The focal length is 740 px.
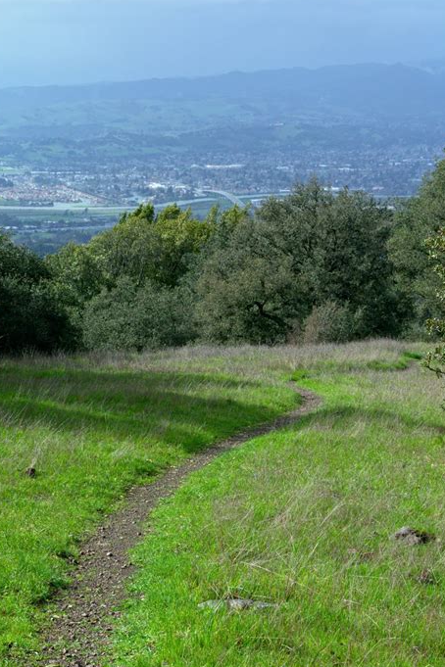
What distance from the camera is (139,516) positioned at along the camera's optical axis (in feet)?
32.2

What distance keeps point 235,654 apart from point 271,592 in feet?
3.69

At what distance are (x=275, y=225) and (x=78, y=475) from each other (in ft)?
114

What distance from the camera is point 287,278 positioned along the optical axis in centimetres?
4059

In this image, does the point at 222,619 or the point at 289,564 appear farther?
the point at 289,564

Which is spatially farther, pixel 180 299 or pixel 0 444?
pixel 180 299

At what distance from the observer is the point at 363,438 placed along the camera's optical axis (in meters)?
14.1

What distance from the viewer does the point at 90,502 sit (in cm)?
998

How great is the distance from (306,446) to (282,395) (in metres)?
6.77

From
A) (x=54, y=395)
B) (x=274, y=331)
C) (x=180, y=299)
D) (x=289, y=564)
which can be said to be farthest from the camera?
(x=180, y=299)

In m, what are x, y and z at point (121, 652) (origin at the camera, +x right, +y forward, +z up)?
(-0.81, 5.89, -2.55)

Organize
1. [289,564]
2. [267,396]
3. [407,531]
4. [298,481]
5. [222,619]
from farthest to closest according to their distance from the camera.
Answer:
1. [267,396]
2. [298,481]
3. [407,531]
4. [289,564]
5. [222,619]

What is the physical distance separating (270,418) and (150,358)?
8.95 metres

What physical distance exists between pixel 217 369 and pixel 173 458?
10278mm

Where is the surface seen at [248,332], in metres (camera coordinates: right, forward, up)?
(1.43, 40.73, 0.05)

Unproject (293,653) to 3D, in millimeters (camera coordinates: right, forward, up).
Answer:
(544, 5667, -2454)

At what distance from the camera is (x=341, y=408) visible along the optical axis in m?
17.9

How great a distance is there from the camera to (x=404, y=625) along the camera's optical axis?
6.15 m

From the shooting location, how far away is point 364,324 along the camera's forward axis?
44.0 metres

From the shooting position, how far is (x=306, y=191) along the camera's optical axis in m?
45.1

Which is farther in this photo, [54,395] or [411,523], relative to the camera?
[54,395]

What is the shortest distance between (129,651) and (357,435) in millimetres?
8986

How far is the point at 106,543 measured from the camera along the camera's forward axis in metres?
8.72
